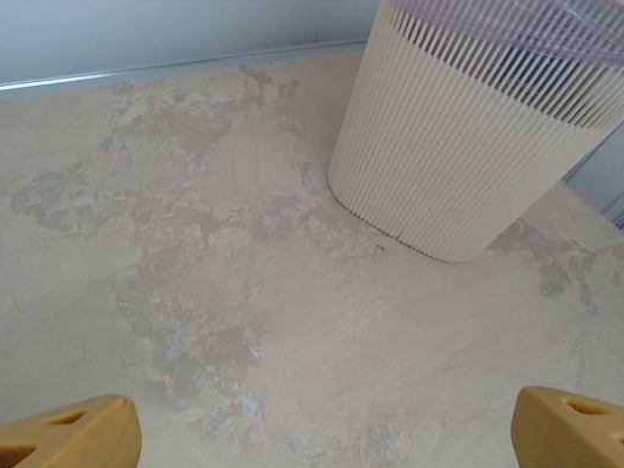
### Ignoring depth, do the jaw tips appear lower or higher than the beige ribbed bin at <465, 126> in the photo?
lower

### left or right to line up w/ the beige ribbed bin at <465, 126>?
right

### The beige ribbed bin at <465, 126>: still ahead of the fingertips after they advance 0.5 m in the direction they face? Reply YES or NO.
NO

